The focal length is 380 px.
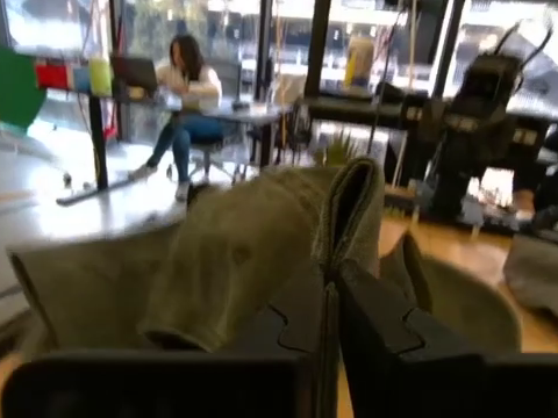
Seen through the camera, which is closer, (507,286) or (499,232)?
(507,286)

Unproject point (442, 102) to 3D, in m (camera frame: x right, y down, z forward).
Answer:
(0.225, -0.146, 0.508)

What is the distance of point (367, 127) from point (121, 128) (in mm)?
3762

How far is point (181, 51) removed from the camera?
3135 mm

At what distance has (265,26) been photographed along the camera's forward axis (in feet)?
11.363

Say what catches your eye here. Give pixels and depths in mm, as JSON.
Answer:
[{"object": "desk", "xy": [229, 113], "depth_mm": 2268}]

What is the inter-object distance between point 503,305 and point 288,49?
11.421 feet

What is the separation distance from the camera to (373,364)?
69mm

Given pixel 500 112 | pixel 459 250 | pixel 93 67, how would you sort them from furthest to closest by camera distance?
pixel 93 67 > pixel 459 250 > pixel 500 112

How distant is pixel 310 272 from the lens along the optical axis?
9.4 centimetres

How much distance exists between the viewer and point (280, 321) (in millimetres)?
68

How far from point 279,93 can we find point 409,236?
328.5 cm

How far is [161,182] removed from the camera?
11.807 ft

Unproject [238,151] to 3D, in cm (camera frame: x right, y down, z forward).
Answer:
(-39.6, -57.4, 379.3)

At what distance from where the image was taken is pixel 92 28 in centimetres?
398.6

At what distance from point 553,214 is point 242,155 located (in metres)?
3.313

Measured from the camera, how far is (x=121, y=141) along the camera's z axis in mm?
4342

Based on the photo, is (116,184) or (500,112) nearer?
(500,112)
